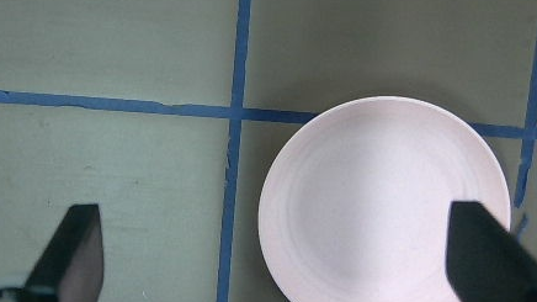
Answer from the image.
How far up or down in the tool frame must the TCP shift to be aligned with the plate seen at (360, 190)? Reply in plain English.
For the arm to point straight at the plate seen at (360, 190), its up/down shift in the gripper's frame is 11.8 centimeters down.

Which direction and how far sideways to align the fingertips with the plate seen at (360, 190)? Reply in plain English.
Laterally, the plate seen at (360, 190) lies away from the gripper tips by 8.8 centimeters to the right.

